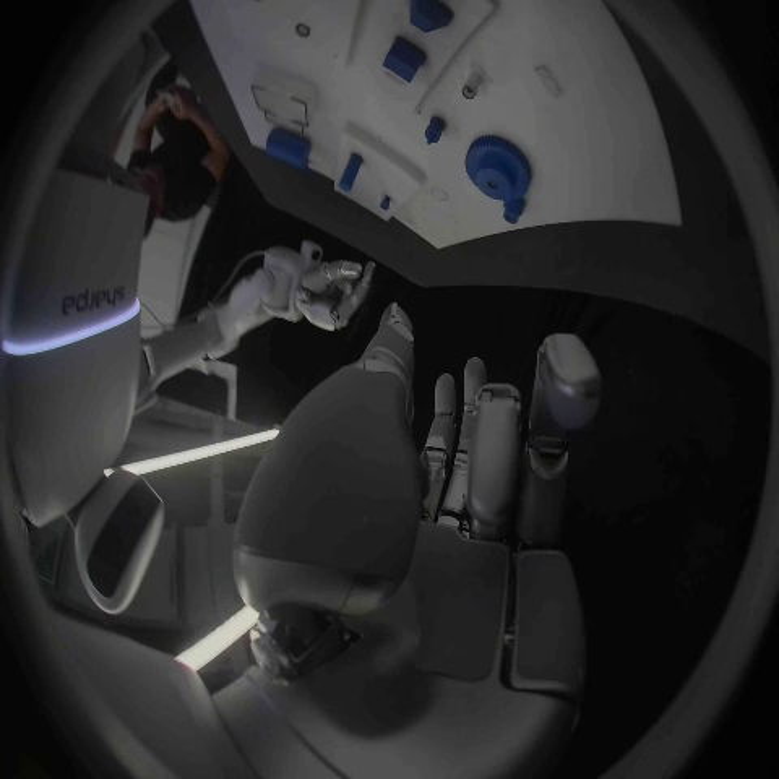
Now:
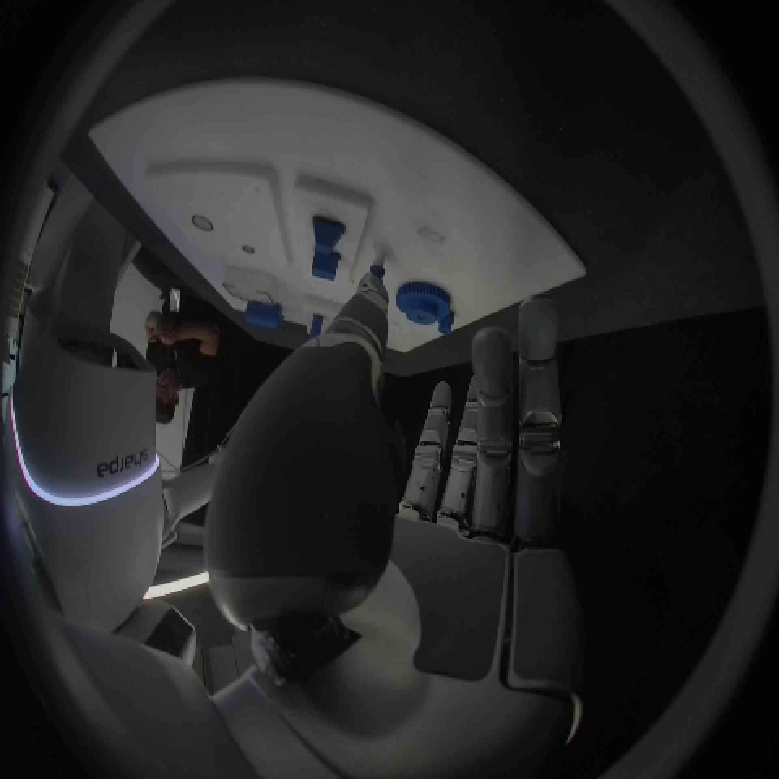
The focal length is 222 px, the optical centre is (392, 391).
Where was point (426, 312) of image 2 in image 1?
[502, 176]
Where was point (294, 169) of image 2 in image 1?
out of view
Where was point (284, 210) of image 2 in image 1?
out of view
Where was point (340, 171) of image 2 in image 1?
out of view
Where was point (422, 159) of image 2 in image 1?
out of view
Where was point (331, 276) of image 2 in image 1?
[409, 75]
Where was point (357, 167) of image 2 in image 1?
out of view
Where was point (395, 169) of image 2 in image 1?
out of view
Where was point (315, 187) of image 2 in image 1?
out of view
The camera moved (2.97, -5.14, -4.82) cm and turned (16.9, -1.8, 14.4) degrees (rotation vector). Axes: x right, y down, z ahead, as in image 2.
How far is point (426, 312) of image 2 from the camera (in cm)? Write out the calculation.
Match in image 1: (502, 176)
Lens distortion: too large to triangulate
Estimated depth ≈ 22.8 cm
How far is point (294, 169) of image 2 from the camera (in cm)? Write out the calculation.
Match in image 1: out of view, so can't triangulate
Estimated depth ≈ 10.6 cm
